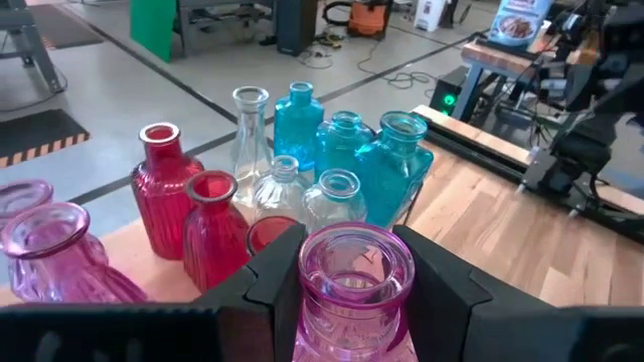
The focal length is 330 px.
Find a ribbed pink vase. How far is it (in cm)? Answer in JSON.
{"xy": [356, 262], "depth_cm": 9.3}
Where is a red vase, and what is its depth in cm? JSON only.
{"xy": [162, 174], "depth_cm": 25.9}
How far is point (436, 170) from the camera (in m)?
0.744
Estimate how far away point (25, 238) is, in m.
0.146
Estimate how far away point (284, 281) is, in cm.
6.8
